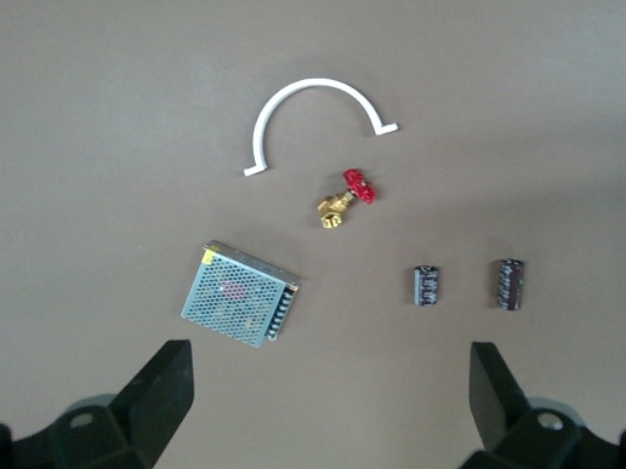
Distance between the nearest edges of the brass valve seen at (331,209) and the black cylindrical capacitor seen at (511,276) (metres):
0.19 m
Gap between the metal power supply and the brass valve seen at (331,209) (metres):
0.08 m
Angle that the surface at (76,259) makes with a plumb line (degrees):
90°
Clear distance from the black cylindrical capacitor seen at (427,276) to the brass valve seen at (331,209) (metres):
0.11 m
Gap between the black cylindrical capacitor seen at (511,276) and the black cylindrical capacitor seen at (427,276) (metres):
0.08 m
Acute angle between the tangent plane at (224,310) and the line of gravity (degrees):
83°
